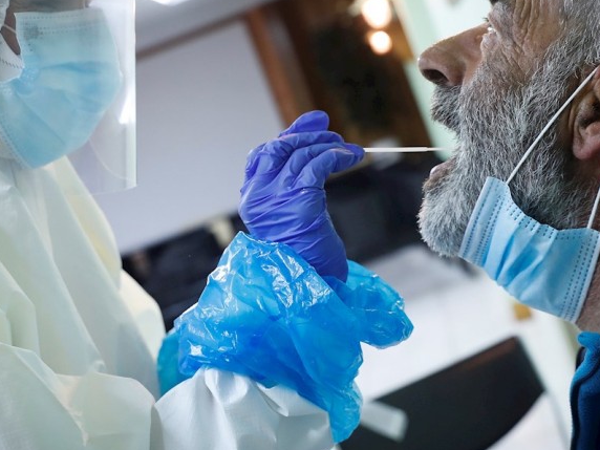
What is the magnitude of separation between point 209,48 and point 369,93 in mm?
1953

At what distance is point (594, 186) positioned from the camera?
3.49 ft

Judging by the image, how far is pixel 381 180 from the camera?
24.0ft

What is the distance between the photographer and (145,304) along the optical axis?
1703 millimetres

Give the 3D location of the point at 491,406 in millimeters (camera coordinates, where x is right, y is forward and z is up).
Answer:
(570, 2290, -540)

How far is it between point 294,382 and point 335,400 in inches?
3.5

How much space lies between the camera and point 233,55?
892 cm

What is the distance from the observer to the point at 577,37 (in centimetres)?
104

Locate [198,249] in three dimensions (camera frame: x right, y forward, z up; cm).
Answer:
(-105, 796, -25)

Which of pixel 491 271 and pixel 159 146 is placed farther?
pixel 159 146

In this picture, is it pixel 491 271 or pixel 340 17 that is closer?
pixel 491 271

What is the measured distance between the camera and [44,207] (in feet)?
4.72

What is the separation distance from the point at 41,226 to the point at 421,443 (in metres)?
1.36

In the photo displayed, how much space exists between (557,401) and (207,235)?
5743 millimetres

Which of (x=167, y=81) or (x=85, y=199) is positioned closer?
(x=85, y=199)

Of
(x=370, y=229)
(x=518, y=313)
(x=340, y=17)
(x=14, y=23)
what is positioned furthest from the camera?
(x=340, y=17)

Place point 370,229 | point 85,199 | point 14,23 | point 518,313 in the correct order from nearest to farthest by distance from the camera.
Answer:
point 14,23 < point 85,199 < point 518,313 < point 370,229

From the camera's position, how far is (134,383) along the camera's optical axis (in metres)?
1.19

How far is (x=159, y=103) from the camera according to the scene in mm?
8736

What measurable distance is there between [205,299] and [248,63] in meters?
7.96

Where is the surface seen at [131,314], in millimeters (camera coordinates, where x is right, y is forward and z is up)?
(-339, 1555, -179)

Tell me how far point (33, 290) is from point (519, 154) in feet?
2.64

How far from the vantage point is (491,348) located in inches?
93.3
